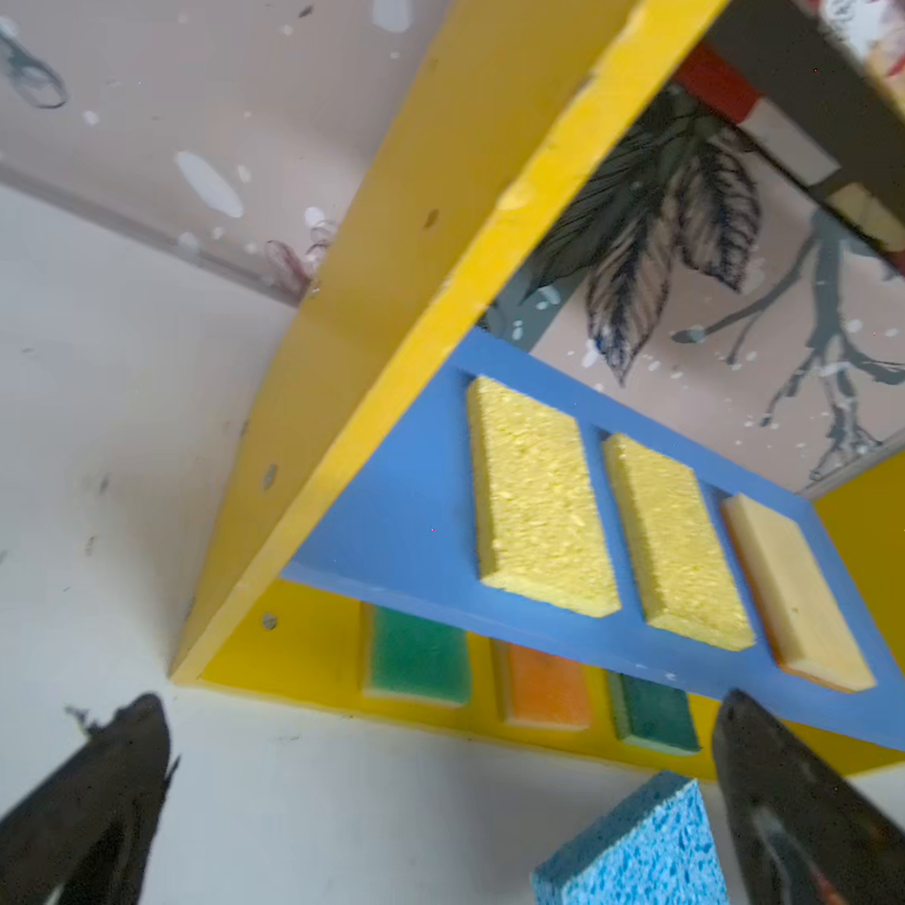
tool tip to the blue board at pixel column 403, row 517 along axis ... 14.6 centimeters.
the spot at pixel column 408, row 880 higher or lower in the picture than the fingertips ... Lower.
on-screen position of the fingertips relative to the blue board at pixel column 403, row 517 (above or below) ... Below.
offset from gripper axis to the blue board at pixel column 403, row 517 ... Left 1.4 centimeters, down 7.3 centimeters.
